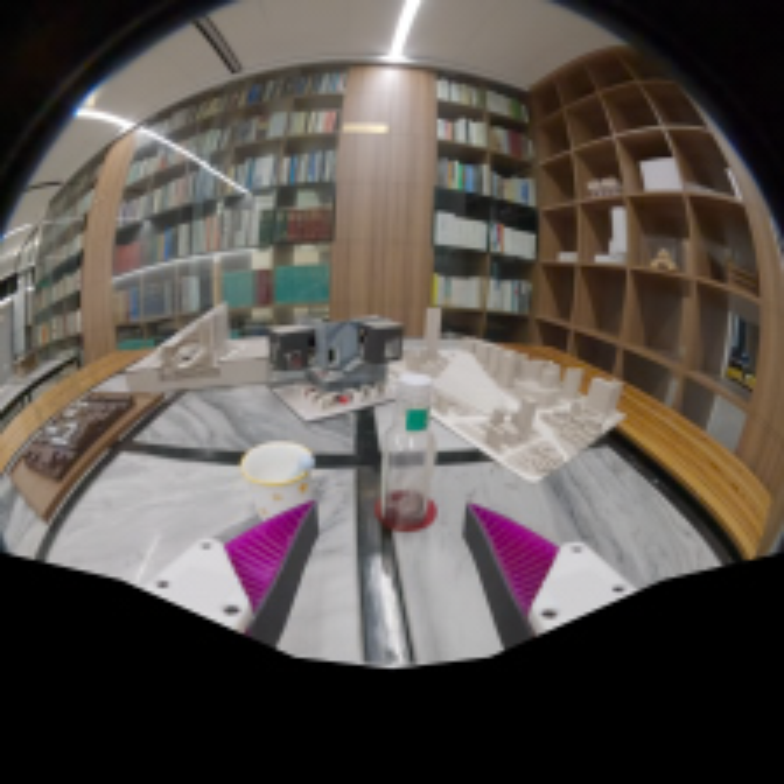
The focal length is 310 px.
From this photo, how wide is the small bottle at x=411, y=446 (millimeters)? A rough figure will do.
57 mm, roughly.

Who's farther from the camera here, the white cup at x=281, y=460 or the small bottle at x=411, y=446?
The more distant is the white cup.

